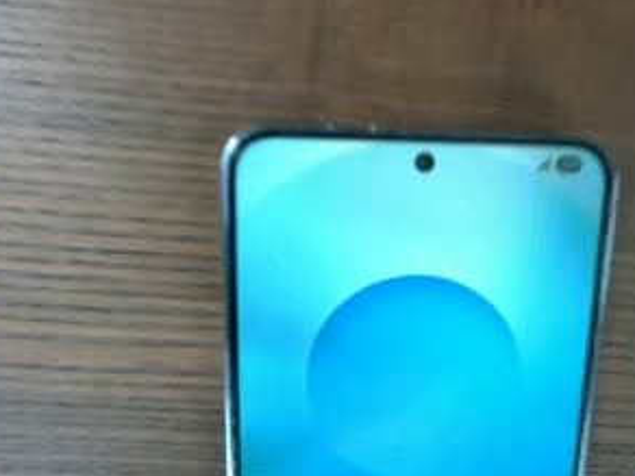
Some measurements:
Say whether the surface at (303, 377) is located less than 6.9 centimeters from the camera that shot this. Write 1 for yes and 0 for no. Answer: 0
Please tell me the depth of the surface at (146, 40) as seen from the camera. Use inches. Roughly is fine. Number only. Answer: 5
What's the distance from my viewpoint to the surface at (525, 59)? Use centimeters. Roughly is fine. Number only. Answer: 13
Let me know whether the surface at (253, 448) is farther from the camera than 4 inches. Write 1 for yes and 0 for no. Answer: 1
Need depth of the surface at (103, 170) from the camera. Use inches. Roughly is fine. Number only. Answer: 5
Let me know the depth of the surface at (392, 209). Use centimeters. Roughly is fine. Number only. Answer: 12
